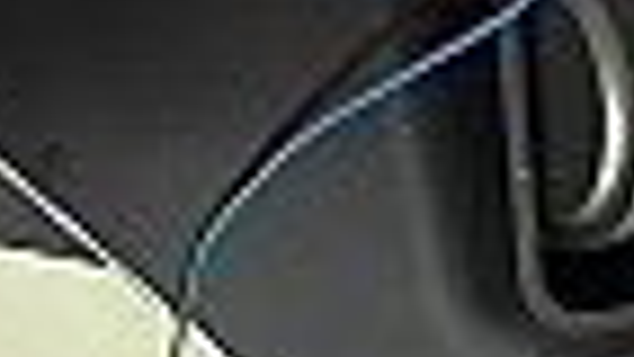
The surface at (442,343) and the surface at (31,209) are 20 cm apart.
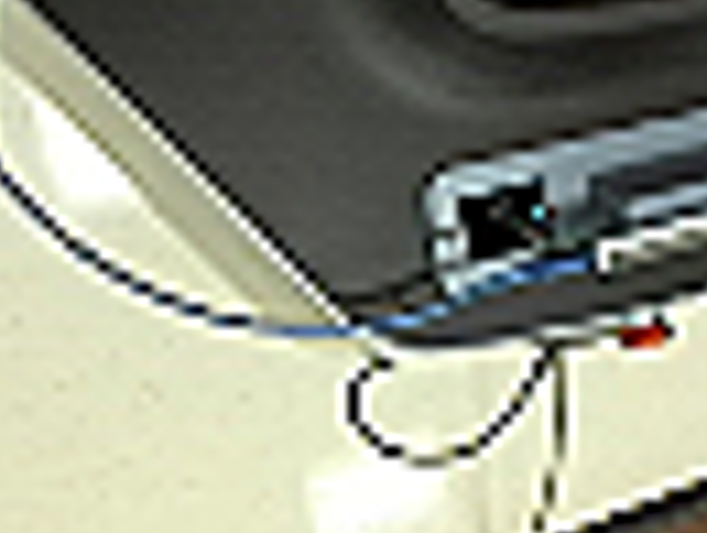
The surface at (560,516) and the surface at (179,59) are 70 cm apart.
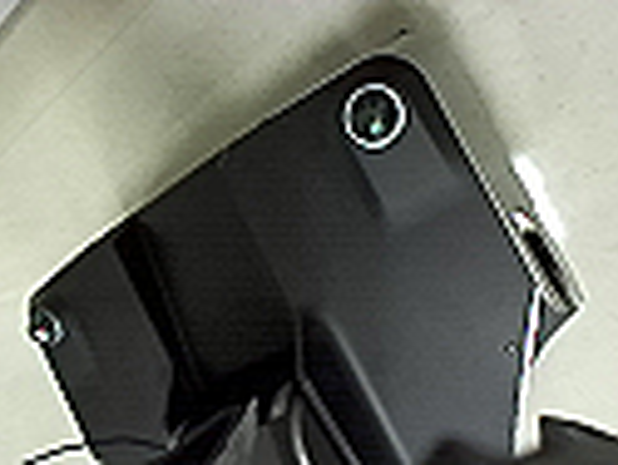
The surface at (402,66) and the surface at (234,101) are 43 cm apart.
